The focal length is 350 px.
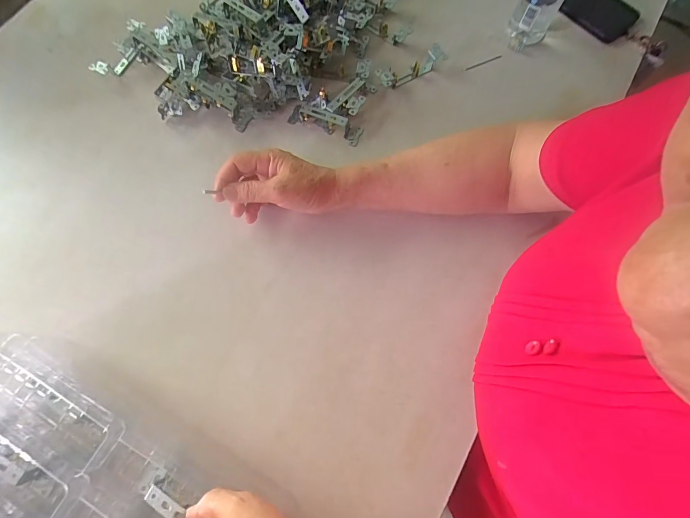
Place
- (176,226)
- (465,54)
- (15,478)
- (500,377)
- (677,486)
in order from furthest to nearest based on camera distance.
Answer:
(465,54), (176,226), (15,478), (500,377), (677,486)

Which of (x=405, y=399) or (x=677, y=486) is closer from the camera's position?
(x=677, y=486)

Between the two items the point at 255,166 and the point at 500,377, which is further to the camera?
the point at 255,166

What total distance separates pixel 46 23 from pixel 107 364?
1.851 feet

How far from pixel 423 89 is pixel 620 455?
0.484 metres

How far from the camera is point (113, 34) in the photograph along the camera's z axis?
540mm

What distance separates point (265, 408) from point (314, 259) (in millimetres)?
178

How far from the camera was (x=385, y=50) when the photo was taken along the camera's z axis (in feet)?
1.759

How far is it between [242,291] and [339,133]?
25.0 centimetres

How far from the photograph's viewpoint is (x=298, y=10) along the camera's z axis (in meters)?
0.491

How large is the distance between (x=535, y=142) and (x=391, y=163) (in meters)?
0.152

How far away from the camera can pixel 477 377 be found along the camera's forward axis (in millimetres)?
301

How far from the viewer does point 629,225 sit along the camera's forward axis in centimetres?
24.3

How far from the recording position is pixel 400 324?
1.365 feet

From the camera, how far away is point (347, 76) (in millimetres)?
509

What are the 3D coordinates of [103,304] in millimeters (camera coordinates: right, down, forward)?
(-294, 55, 427)

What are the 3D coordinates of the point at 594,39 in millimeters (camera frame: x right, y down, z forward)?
(379, -333, 533)

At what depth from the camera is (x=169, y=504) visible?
293mm

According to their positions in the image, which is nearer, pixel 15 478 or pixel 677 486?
pixel 677 486

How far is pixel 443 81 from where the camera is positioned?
518 millimetres

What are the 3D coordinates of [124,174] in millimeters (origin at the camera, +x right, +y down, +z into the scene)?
(-304, -116, 483)

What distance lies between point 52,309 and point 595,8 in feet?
2.777

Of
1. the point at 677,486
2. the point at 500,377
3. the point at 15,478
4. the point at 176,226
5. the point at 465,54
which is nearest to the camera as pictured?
the point at 677,486
